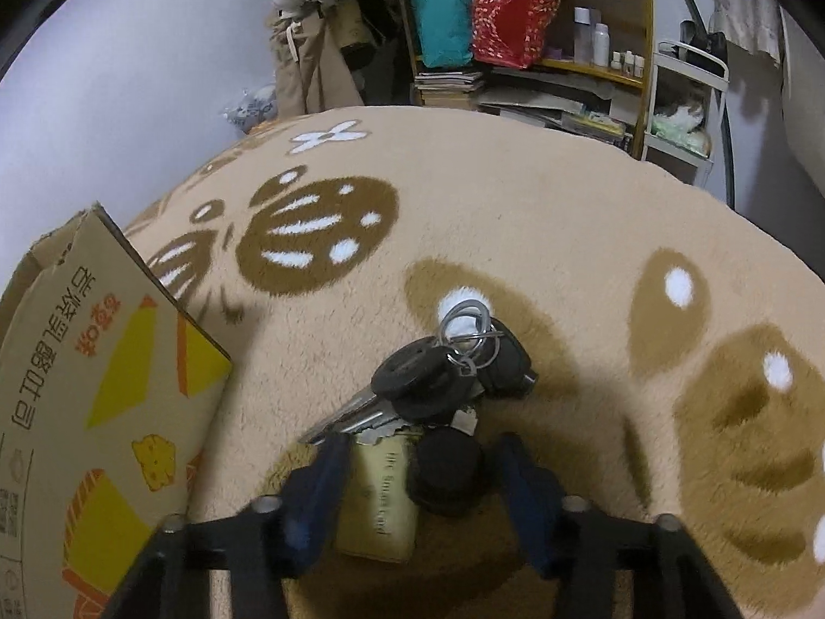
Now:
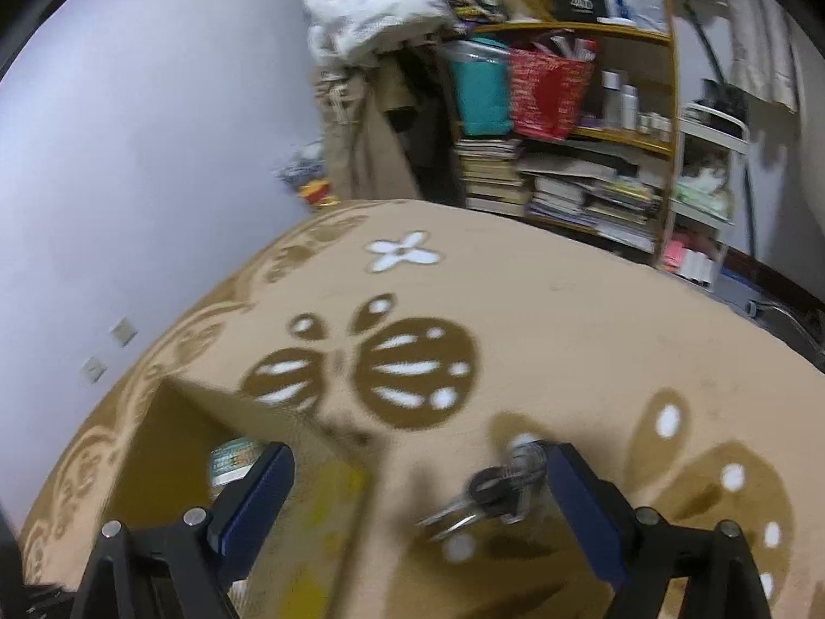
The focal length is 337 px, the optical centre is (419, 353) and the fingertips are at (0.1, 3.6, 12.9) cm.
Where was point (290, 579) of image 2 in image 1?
[76, 495]
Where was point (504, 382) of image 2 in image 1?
[429, 229]
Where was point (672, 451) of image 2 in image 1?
[691, 324]
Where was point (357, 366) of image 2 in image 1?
[248, 235]
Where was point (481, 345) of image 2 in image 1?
[402, 195]
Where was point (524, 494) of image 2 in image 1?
[466, 377]
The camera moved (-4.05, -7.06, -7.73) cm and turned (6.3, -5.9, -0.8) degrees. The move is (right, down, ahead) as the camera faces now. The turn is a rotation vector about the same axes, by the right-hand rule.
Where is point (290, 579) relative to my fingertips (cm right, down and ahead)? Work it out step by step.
Match in image 1: (76, 495)
Lens distortion: too large to triangulate
Estimated depth ~ 13.9 cm
Right of the camera ~ -6.8 cm
Down from the camera ~ 12.0 cm
From the fingertips = (right, down, depth) - fingertips = (-6.8, 12.0, 13.9) - (0.1, 3.6, 12.9) = (-6.9, 8.4, 1.0) cm
Between the fingers? no
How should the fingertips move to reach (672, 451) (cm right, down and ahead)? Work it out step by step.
Match in image 1: (691, 324)
Lens distortion: too large to triangulate
Estimated depth ~ 18.6 cm
Right of the camera ~ 18.4 cm
Down from the camera ~ 7.1 cm
From the fingertips = (right, down, depth) - fingertips = (18.4, 7.1, 18.6) - (0.1, 3.6, 12.9) = (18.3, 3.5, 5.7) cm
Between the fingers? no
